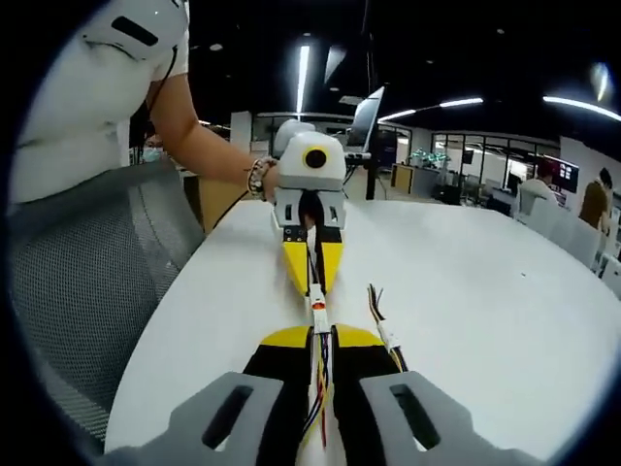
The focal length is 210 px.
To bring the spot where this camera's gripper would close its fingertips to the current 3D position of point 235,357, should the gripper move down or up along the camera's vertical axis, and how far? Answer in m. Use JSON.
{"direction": "down", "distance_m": 0.046}

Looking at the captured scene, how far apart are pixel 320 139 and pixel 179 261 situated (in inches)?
10.53

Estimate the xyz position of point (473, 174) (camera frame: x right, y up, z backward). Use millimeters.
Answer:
(4313, 1745, -4294)

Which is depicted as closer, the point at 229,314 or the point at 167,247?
the point at 229,314

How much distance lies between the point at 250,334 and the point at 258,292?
6.3 cm

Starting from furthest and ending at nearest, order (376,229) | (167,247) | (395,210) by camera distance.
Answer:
(395,210), (376,229), (167,247)

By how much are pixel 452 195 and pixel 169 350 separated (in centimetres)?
558.7

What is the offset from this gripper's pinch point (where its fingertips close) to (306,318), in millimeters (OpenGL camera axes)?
(-23, -26, -65)

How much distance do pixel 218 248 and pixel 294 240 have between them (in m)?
0.197

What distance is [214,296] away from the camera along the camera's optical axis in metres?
0.210

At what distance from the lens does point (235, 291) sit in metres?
0.222

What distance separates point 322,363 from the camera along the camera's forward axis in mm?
109

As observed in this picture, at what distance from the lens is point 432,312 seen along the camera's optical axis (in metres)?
0.196

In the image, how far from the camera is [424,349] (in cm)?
15.1

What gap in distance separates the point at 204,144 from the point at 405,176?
17.484 ft

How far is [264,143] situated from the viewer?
5.412m

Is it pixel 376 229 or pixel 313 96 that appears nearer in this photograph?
pixel 376 229

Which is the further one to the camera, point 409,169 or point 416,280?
point 409,169

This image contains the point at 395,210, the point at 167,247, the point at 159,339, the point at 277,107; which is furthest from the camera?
the point at 277,107

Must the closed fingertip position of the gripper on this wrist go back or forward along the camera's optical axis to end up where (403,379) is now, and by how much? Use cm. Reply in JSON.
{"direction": "back", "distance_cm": 7.4}

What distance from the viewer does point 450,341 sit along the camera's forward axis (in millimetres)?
154

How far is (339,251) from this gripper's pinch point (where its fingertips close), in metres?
0.073

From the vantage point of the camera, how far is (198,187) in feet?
5.895

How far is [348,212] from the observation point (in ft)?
1.764

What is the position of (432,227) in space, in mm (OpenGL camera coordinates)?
(286, 24, -460)

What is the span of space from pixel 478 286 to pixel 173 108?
0.588 m

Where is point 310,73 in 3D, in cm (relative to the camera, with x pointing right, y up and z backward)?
(-17.2, 347.0, -333.3)
